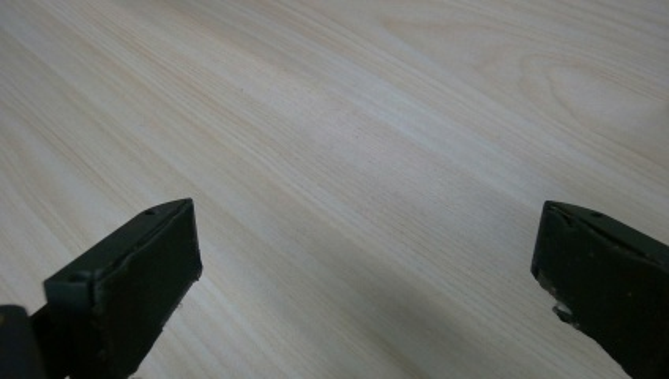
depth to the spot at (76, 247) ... 17 cm.
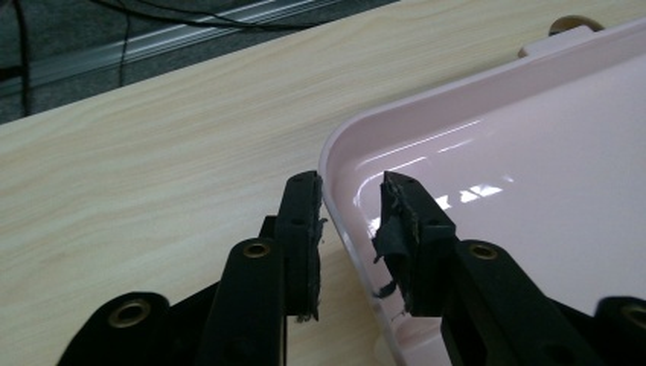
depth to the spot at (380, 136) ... 18 cm.
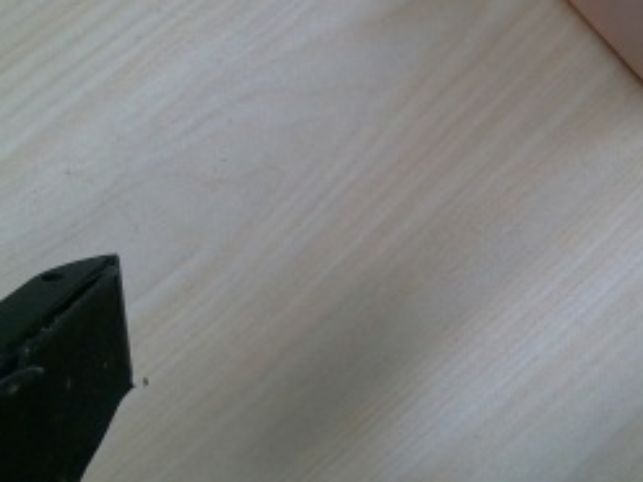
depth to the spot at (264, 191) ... 17 cm.
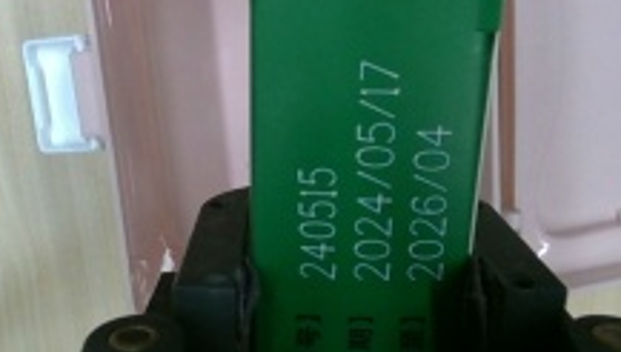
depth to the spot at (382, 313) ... 8 cm.
